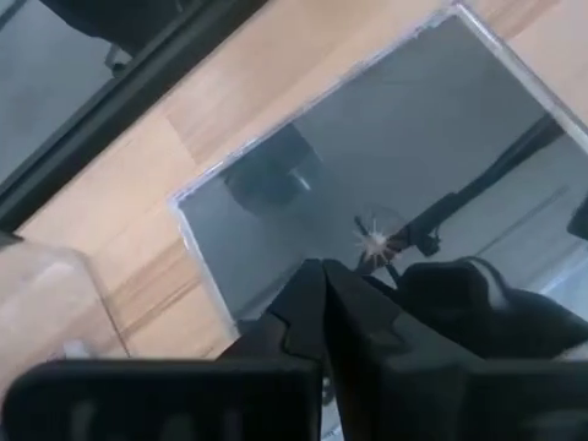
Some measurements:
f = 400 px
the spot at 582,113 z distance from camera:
14.2 centimeters.
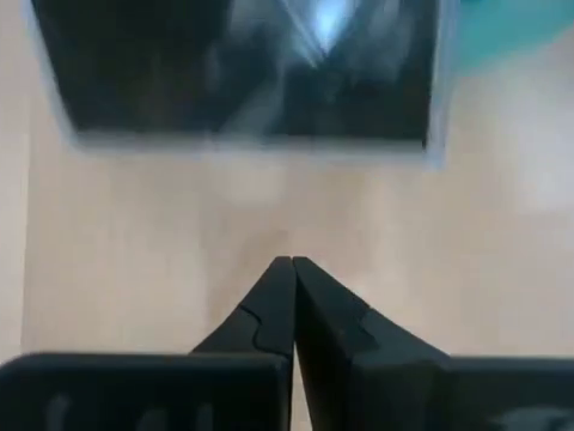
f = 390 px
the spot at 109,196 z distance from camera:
20.2 centimeters.
